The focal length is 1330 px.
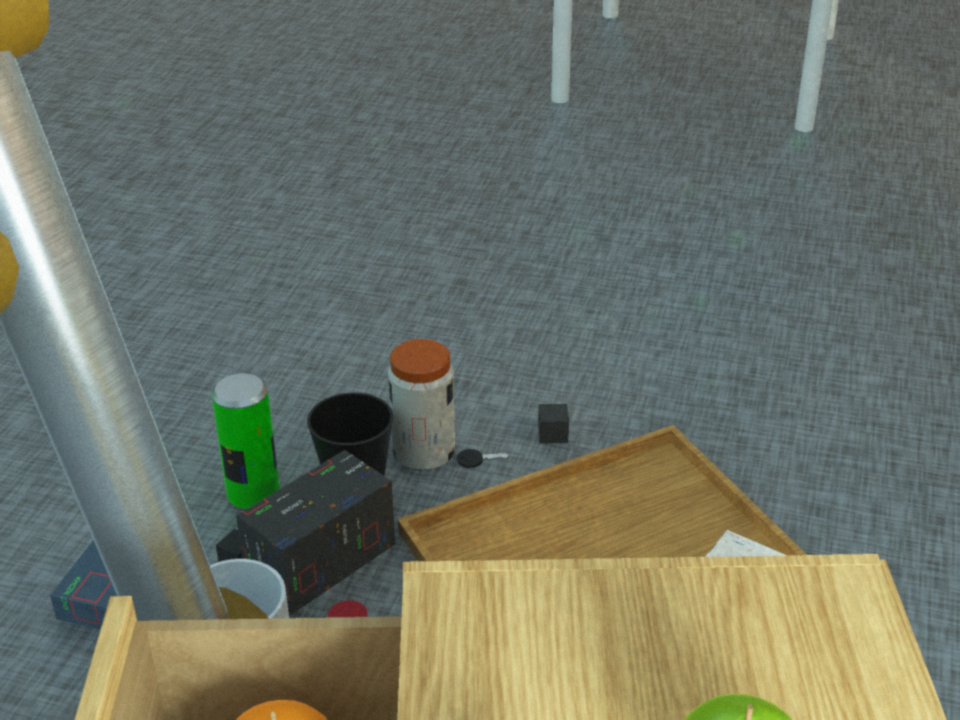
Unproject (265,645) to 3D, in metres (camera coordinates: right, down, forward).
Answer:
(-0.123, 0.164, 0.765)

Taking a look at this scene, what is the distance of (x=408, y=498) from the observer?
52.31 inches

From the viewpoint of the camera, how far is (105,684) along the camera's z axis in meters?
0.701

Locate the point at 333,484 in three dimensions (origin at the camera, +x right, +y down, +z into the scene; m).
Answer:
(-0.135, 0.114, 1.223)

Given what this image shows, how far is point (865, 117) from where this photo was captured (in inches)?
80.59

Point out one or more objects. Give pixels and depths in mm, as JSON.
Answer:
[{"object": "can", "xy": [245, 439], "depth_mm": 1260}, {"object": "box", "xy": [320, 527], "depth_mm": 1178}]

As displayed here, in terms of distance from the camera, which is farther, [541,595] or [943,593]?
[943,593]

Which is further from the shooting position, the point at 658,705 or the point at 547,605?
the point at 547,605

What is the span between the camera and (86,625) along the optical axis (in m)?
1.188

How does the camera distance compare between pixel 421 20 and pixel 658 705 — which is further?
pixel 421 20

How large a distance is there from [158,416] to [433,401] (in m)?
0.330

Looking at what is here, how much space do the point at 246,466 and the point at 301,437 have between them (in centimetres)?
13.7

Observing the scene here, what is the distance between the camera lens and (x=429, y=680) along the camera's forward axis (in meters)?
0.688

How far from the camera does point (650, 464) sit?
1365mm

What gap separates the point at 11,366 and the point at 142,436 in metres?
0.730

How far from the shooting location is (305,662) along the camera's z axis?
30.48 inches

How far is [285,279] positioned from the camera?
1.670m

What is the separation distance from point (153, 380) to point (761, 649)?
0.953 meters
